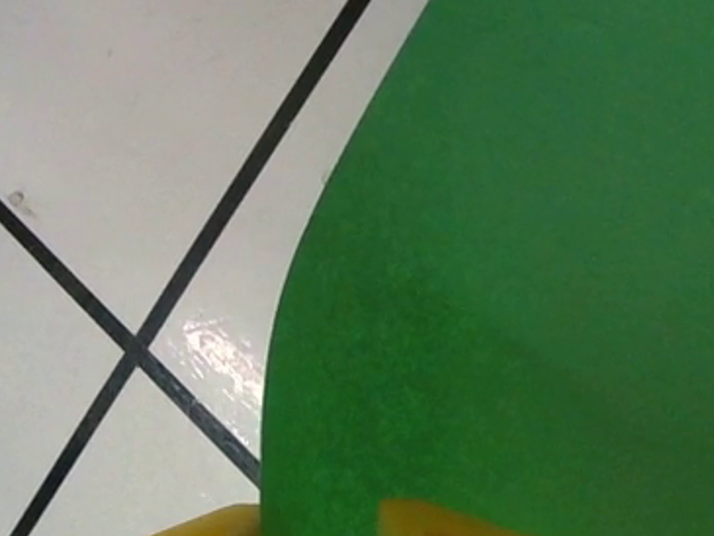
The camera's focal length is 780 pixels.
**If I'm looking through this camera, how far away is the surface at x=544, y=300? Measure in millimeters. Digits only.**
110

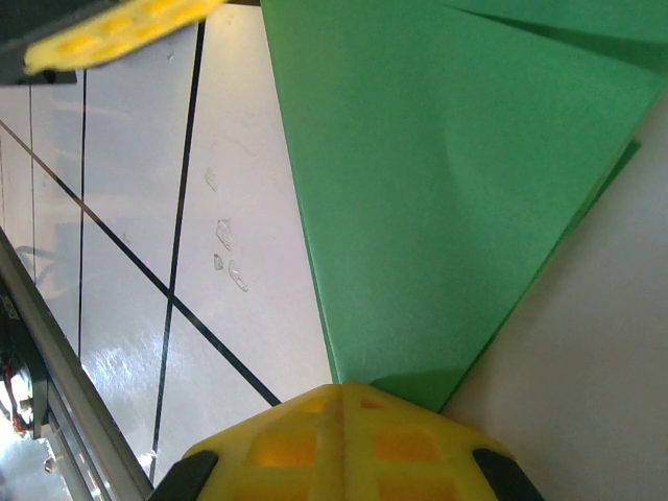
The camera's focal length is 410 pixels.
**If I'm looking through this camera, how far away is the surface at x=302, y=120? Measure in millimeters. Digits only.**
94

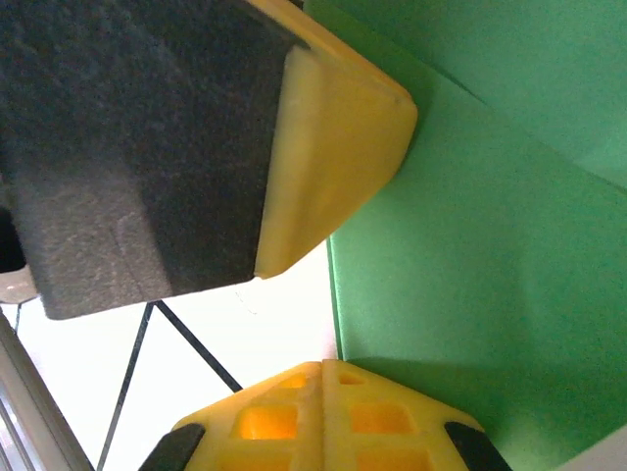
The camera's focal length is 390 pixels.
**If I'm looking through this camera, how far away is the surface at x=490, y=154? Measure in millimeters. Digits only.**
71

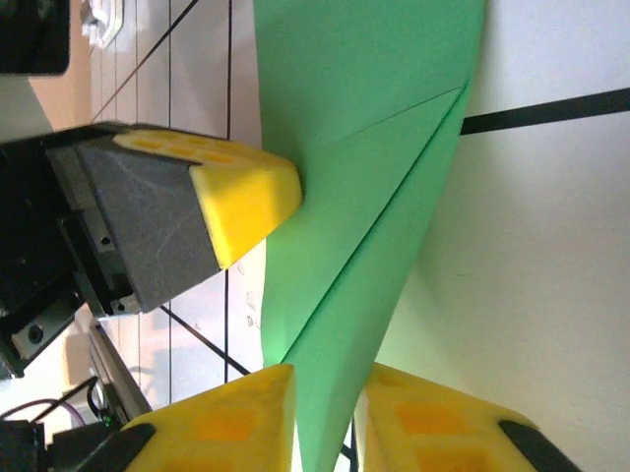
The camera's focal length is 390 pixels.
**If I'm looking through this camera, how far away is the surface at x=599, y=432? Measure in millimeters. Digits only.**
71

